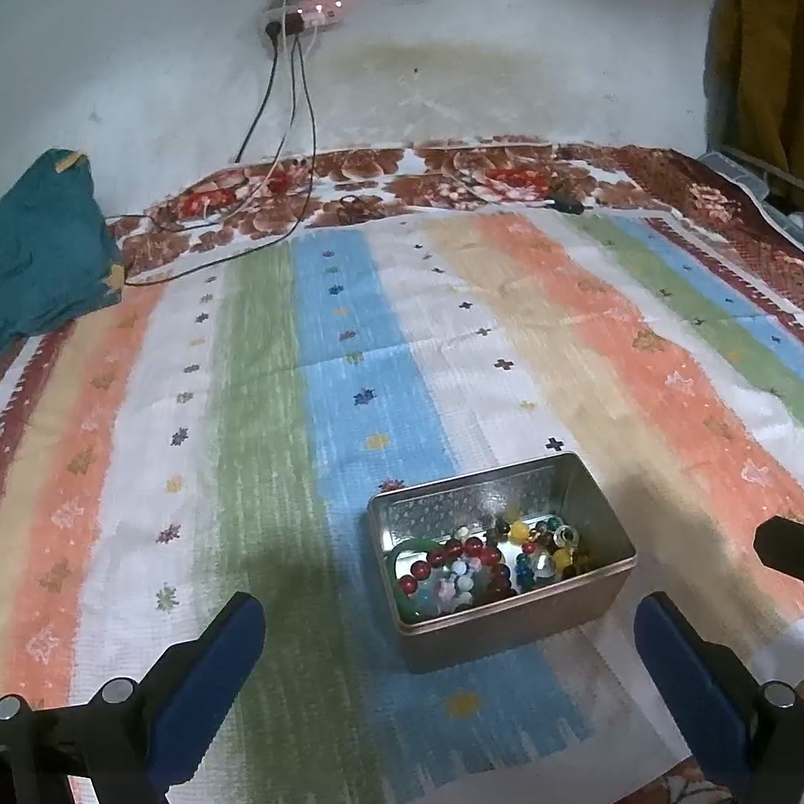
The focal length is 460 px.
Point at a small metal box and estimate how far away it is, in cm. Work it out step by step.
Pixel: (550, 485)
Edges: (486, 470), (524, 642)
Size in pixels = sqrt((524 - 486)^2 + (642 - 470)^2) = 176 px
Actual size ≈ 11.2 cm
Distance = focal length * actual size / size in pixels = 460 * 11.2 / 176 = 29.3 cm
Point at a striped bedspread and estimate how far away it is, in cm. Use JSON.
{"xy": [165, 455], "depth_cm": 37.6}
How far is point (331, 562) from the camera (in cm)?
31.3
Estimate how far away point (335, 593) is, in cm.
29.7
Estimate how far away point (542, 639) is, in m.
0.278
